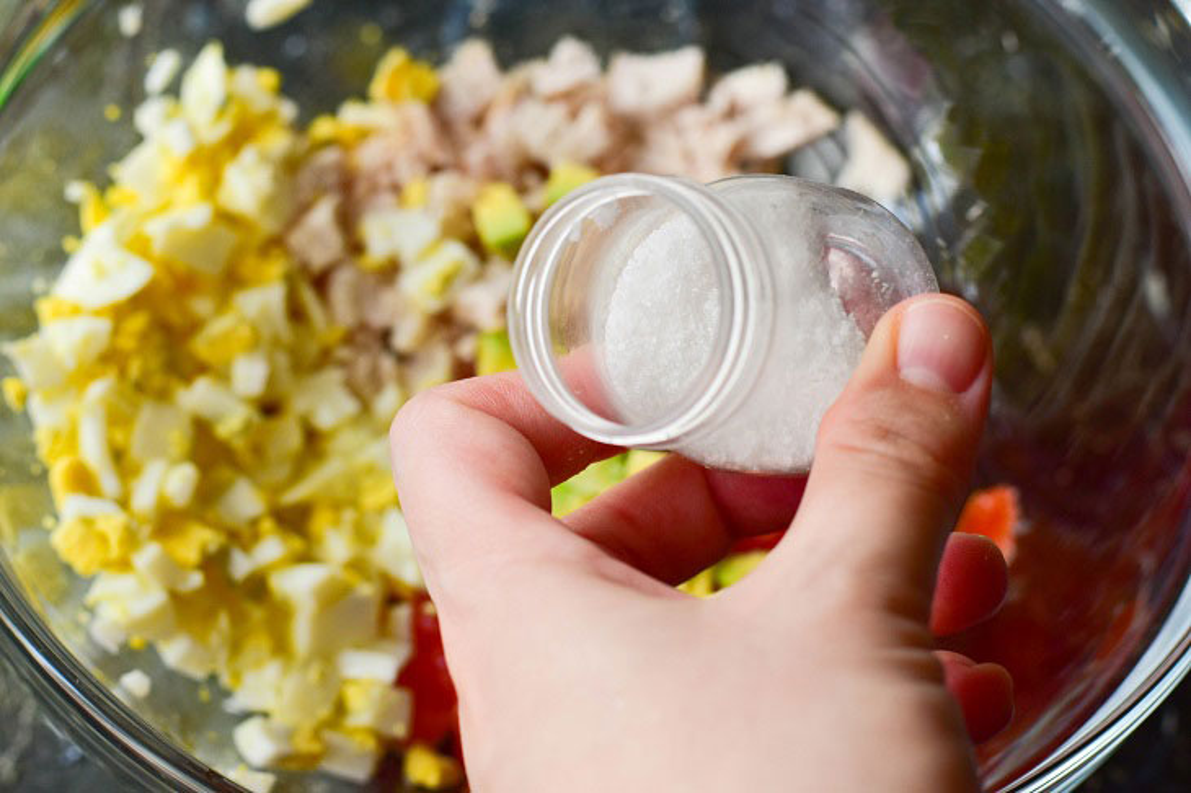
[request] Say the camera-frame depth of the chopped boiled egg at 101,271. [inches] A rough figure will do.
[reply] Approximately 15 inches
